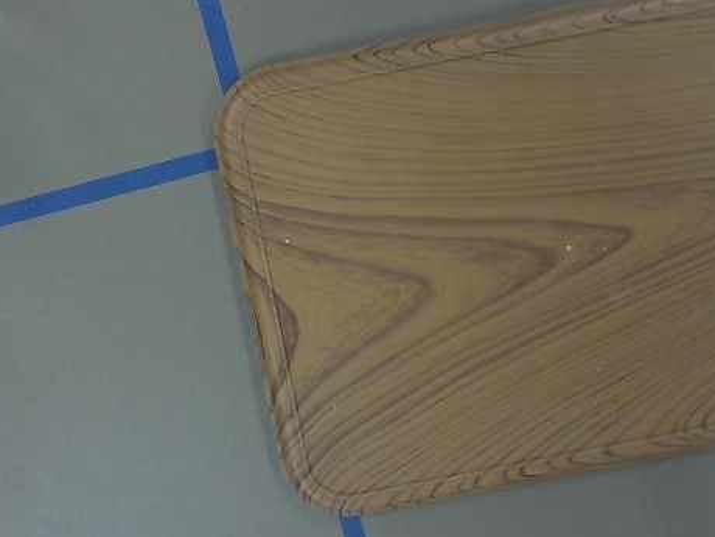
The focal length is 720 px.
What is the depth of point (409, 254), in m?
0.338
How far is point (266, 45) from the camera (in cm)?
34.6
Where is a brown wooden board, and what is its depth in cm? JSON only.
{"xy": [533, 242], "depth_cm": 33.6}
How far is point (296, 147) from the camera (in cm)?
33.7
